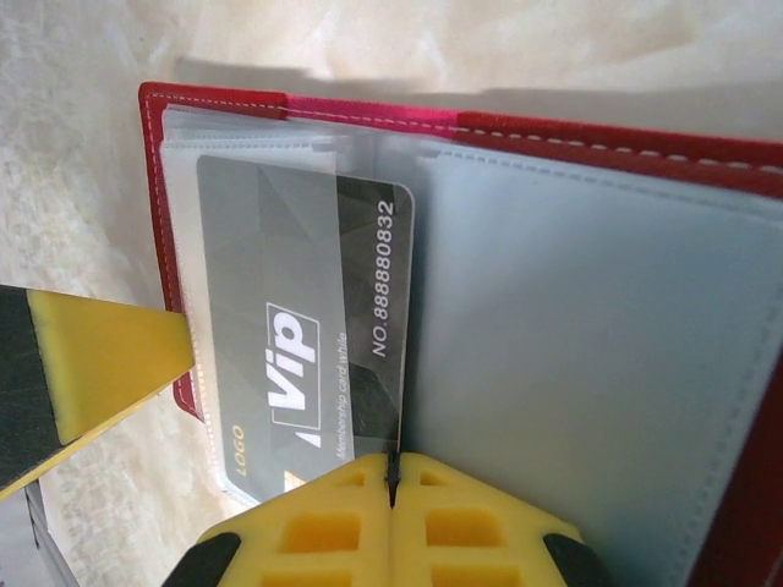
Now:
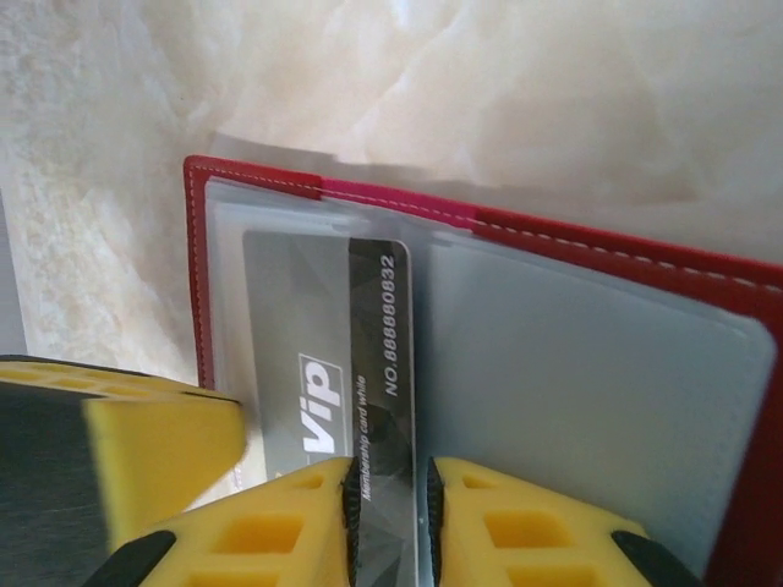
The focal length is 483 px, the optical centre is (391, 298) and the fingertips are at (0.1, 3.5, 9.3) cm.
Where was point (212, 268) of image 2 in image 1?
[173, 208]
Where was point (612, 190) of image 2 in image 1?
[592, 49]
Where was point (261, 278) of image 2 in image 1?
[221, 213]
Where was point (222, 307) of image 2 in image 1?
[184, 253]
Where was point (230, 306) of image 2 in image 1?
[191, 249]
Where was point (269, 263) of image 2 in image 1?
[232, 197]
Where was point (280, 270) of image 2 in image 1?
[247, 207]
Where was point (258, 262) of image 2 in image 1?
[218, 194]
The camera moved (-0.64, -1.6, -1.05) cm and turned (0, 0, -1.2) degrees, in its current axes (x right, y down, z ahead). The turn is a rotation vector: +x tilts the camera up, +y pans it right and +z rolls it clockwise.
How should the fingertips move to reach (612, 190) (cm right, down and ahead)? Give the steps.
Same point in image 1: (592, 49)
Lens distortion: small
With the camera's turn undone = (592, 49) rotated by (0, 0, 1.2) degrees = (597, 53)
Shift in y = 53 - 190 = -137 px
Pixels from centre = 53 - 298 = -245 px
Depth = (focal length * move down - pixels from centre * move ahead) / shift = (483 * (-1.6) - (-245) * (-1.05)) / (-137) = (-772.8 - 257.25) / (-137) = -1030.05 / (-137) = 7.5 cm
Right of the camera = (x - centre x) * depth / focal length = (612 - 391) * 7.5 / 483 = 3.4 cm
Down from the camera = (y - centre y) * depth / focal length = (190 - 298) * 7.5 / 483 = -1.7 cm
From the fingertips = (right, down, depth) - fingertips = (3.4, -1.7, 7.5) - (0.1, 3.5, 9.3) = (3.3, -5.2, -1.8) cm
Between the fingers? no
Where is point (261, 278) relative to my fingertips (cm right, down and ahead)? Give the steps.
Same point in image 1: (221, 213)
Lens distortion: small
With the camera's turn undone = (221, 213) rotated by (0, 0, 1.2) degrees = (223, 209)
Shift in y = 209 - 278 = -69 px
Pixels from centre = 209 - 298 = -89 px
Depth = (focal length * move down - pixels from centre * move ahead) / shift = (483 * (-1.6) - (-89) * (-1.05)) / (-69) = (-772.8 - 93.45) / (-69) = -866.25 / (-69) = 12.6 cm
Right of the camera = (x - centre x) * depth / focal length = (261 - 391) * 12.6 / 483 = -3.4 cm
Down from the camera = (y - centre y) * depth / focal length = (278 - 298) * 12.6 / 483 = -0.5 cm
From the fingertips = (right, down, depth) - fingertips = (-3.4, -0.5, 12.6) - (0.1, 3.5, 9.3) = (-3.5, -4.0, 3.3) cm
Between the fingers? no
